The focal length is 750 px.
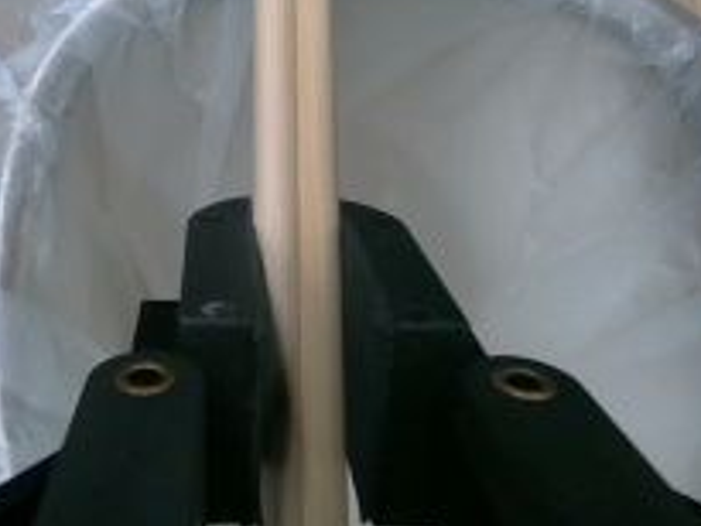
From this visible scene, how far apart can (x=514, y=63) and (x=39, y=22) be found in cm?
15.5

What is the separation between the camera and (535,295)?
302mm

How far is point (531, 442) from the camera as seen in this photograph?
0.065m

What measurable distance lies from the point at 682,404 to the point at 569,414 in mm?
186

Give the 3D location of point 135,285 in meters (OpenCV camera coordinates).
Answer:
(-0.073, 0.008, 0.247)

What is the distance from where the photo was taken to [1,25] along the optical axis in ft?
0.573

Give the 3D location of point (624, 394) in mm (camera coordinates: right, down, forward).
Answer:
(84, 41, 257)

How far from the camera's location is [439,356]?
75 millimetres

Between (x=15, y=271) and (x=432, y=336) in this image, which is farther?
(x=15, y=271)

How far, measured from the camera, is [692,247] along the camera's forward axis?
22.9cm

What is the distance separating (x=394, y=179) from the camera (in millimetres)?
338

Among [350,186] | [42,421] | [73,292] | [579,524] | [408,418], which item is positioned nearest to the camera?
[579,524]

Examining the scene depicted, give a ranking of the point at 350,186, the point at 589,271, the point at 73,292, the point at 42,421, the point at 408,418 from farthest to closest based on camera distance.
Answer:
the point at 350,186 > the point at 589,271 > the point at 73,292 > the point at 42,421 > the point at 408,418

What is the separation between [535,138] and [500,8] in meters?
0.070

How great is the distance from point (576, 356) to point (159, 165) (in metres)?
0.157

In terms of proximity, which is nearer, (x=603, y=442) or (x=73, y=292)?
(x=603, y=442)

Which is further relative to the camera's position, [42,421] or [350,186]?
[350,186]

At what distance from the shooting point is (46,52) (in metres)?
0.174

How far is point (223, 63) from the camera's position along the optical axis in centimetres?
22.2

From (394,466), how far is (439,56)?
0.200 metres

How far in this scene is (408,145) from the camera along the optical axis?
0.317 metres

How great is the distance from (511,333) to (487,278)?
0.101ft

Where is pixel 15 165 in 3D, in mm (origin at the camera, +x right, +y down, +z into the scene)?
(-80, -23, 166)
